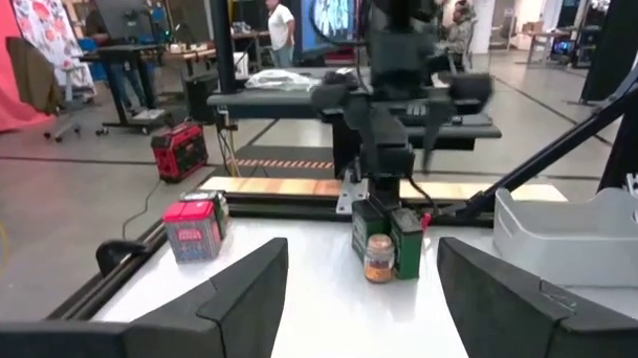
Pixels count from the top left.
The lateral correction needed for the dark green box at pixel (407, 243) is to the right.
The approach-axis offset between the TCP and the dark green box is 29.4 centimeters.
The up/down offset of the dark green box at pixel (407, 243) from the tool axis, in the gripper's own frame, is 15.7 centimeters down.
